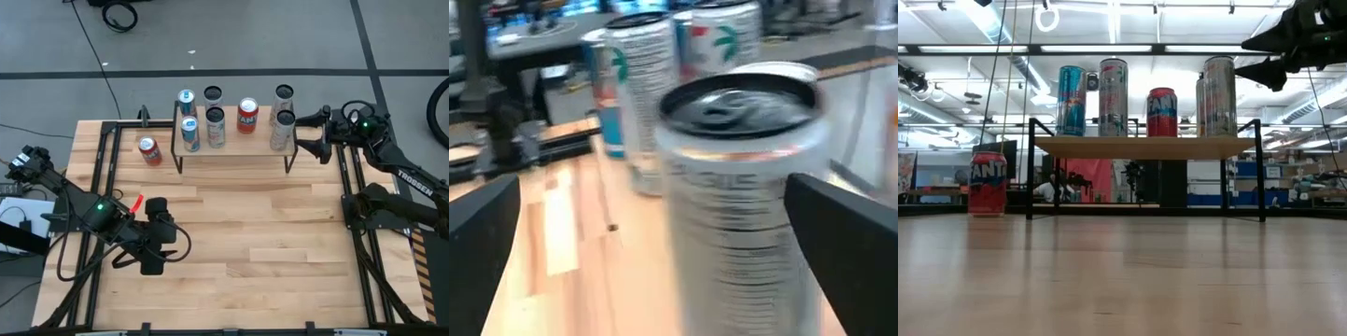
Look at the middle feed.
* **tool-frame planar TCP move to the silver can seen at (744, 202):** 3 centimeters right, 1 centimeter down.
* **depth to the silver can seen at (744, 202):** 12 centimeters.
